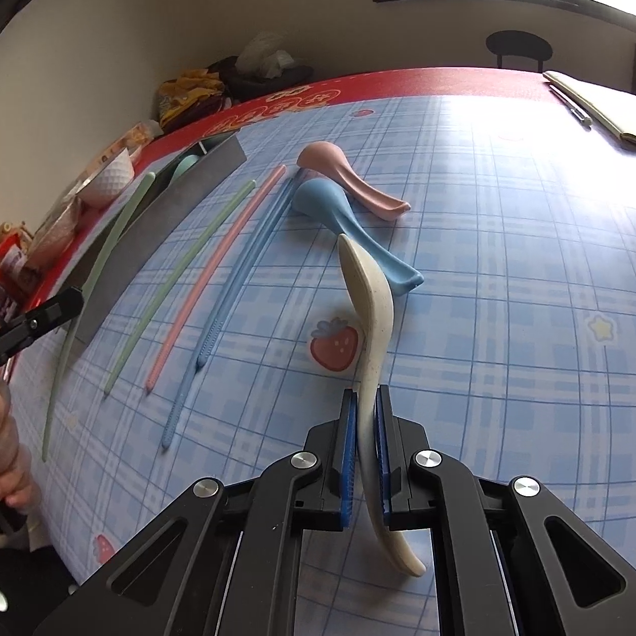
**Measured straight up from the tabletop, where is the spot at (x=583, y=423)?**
Its height is 0.0 cm.

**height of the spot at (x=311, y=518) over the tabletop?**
Its height is 5.2 cm.

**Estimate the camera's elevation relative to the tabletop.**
The camera is at 12.7 cm.

